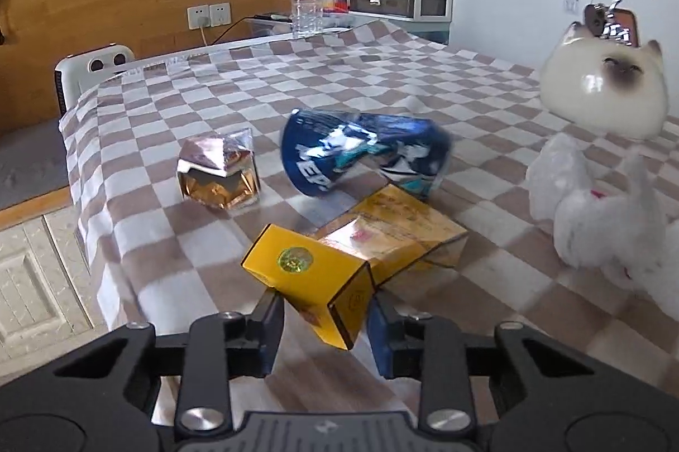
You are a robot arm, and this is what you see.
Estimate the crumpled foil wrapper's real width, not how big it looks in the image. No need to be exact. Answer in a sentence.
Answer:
It's about 5 cm across.
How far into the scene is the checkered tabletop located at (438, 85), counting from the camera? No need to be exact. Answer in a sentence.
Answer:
I'd estimate 53 cm.
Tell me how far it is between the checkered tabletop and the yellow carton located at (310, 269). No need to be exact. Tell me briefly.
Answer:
Just about 46 cm.
